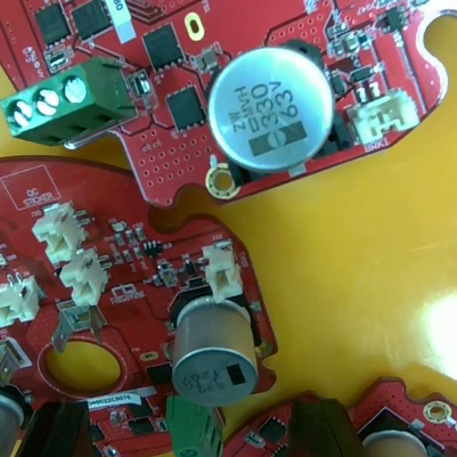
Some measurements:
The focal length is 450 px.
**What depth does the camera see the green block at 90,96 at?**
6.4 cm

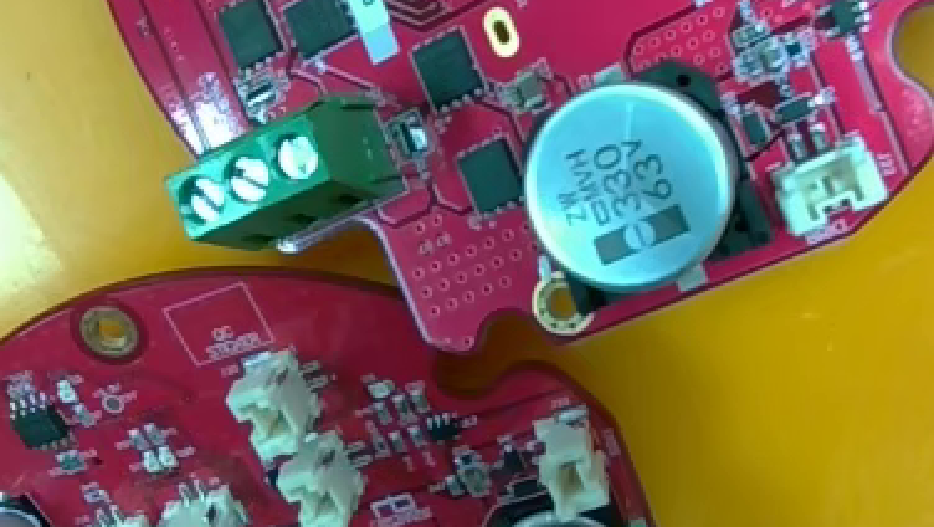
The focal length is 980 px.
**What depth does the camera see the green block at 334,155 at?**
8.3 cm

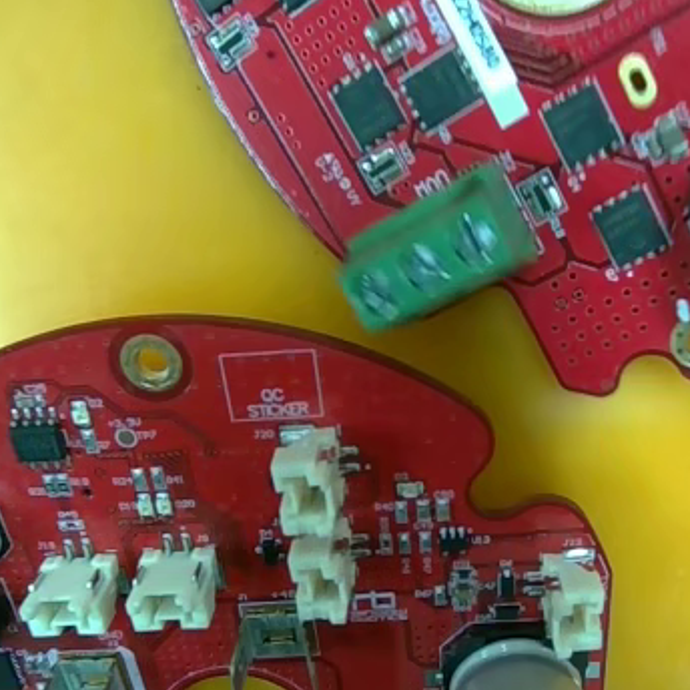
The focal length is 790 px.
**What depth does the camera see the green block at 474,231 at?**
6.7 cm

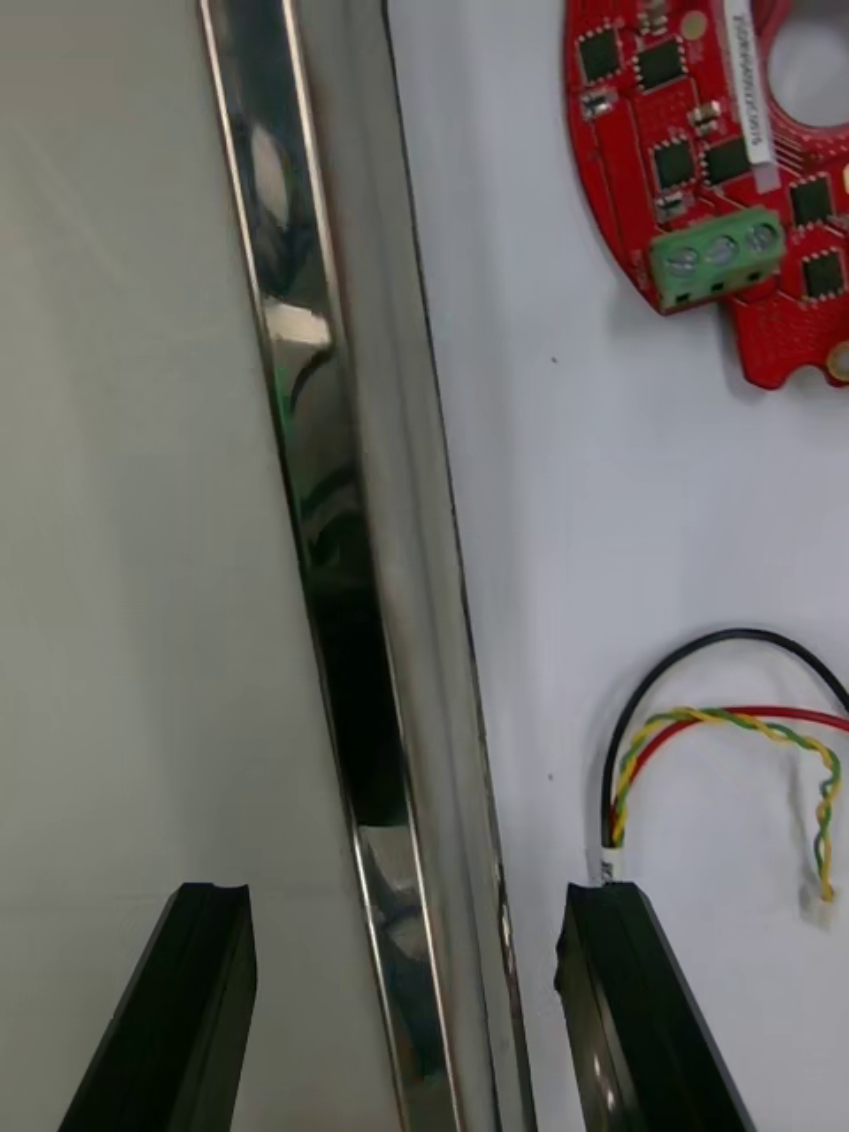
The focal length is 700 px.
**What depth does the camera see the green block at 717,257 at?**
9.6 cm

